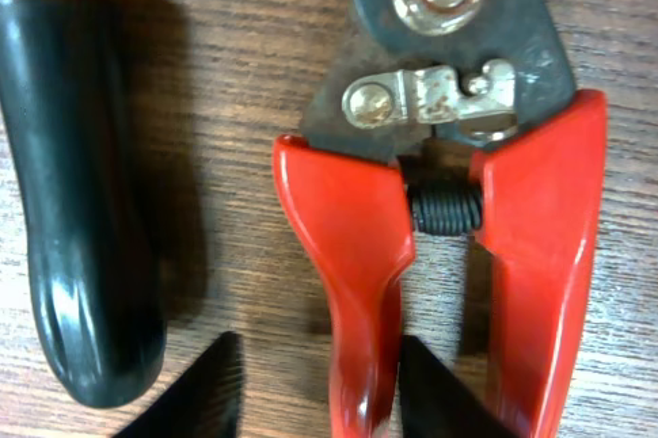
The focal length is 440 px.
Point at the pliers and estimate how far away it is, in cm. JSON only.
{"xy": [451, 72], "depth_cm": 6.3}
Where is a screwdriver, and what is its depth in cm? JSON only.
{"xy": [101, 328], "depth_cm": 7.3}
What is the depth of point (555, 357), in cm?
7.4
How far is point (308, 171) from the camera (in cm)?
7.0
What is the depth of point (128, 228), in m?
0.073
